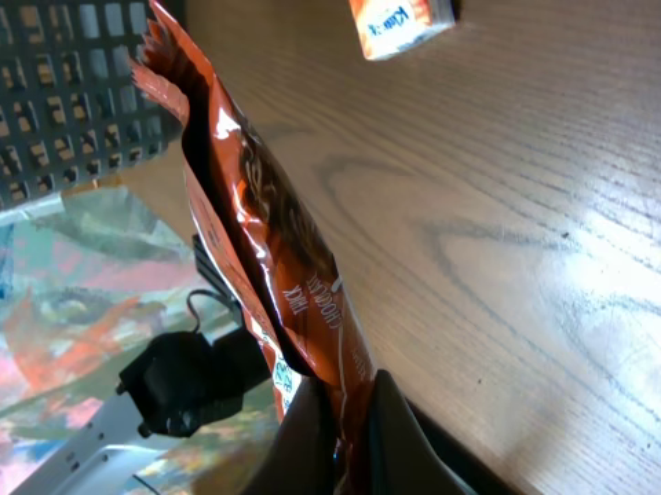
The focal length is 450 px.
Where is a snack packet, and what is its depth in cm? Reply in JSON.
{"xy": [397, 22], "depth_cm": 22.9}
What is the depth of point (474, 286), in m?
0.29
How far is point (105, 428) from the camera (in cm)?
39.4
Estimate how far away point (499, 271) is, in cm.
26.9
